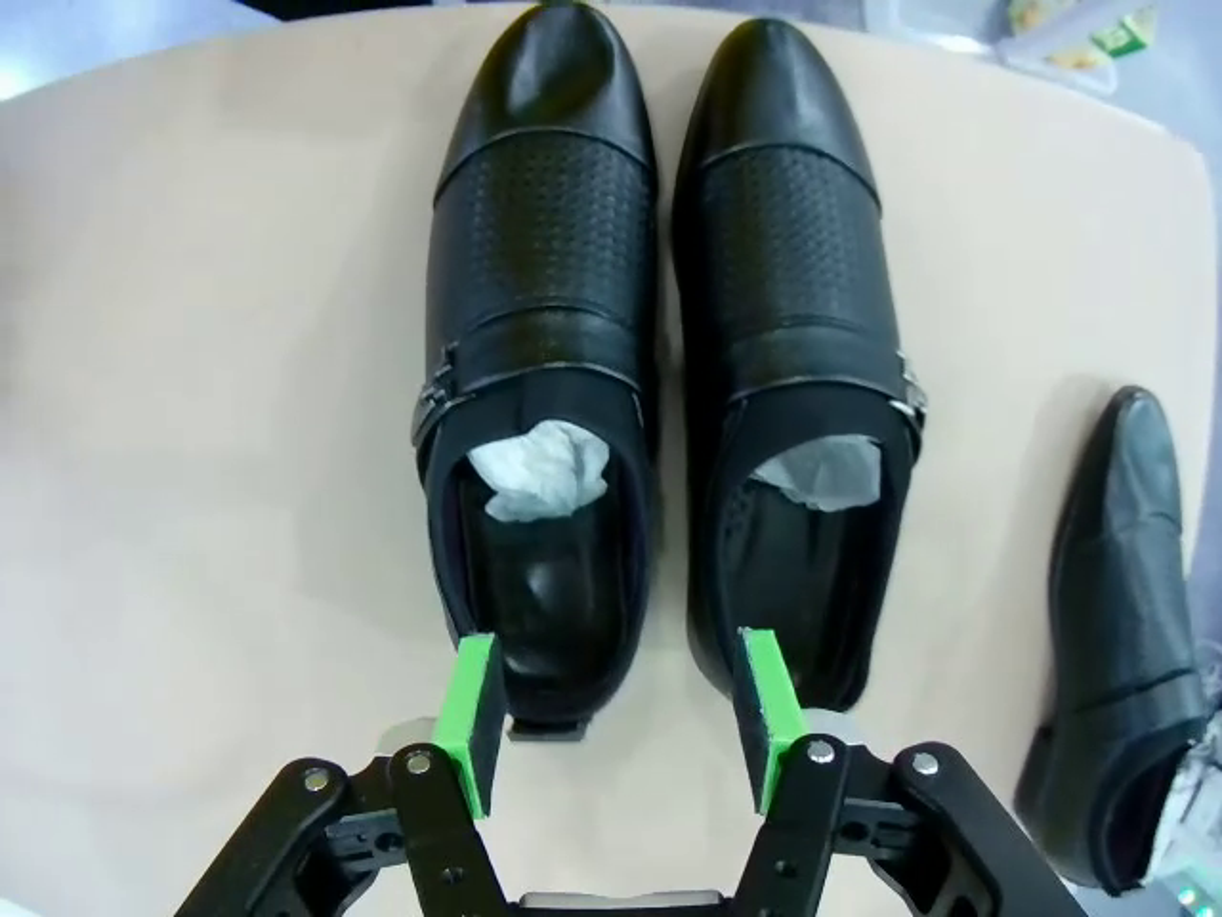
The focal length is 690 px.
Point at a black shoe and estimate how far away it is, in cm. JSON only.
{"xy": [791, 339], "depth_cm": 20.6}
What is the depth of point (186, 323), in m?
0.270
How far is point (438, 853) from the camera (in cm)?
8.3
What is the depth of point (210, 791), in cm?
31.6
